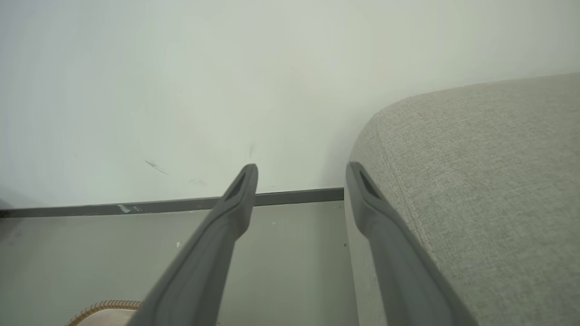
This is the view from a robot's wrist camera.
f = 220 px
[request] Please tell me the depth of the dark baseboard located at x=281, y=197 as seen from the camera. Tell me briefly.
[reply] 607 mm.
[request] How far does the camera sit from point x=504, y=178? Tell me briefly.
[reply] I'd estimate 150 mm.
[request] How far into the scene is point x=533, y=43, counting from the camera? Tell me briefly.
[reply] Looks like 319 mm.
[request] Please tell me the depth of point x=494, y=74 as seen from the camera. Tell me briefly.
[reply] Estimated at 358 mm.
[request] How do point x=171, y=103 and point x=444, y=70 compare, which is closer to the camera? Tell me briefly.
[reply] Point x=444, y=70 sits closer.
